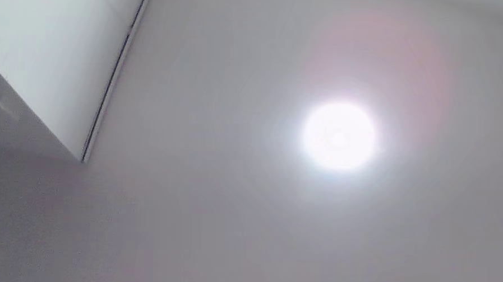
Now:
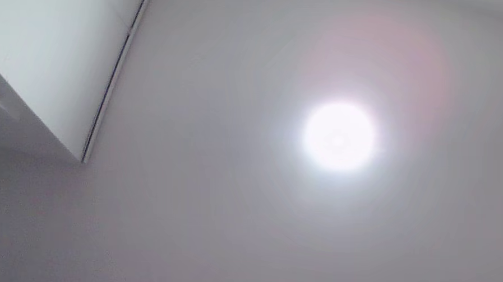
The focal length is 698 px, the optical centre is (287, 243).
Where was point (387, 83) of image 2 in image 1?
[387, 83]
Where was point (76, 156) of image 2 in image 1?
[76, 156]
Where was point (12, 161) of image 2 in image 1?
[12, 161]
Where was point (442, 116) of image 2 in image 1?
[442, 116]
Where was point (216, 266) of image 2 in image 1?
[216, 266]
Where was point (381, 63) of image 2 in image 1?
[381, 63]
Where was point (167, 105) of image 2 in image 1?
[167, 105]
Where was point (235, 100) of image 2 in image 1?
[235, 101]
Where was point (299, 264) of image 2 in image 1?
[299, 265]
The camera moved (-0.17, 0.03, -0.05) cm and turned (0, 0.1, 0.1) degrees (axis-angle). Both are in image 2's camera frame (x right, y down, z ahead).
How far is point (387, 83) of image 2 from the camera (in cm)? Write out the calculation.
Same point in image 1: (387, 83)
Lens distortion: too large to triangulate
Depth by eye: about 115.6 cm
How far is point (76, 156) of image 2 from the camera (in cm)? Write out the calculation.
Same point in image 1: (76, 156)
Lens distortion: too large to triangulate
Depth by eye: about 111.2 cm
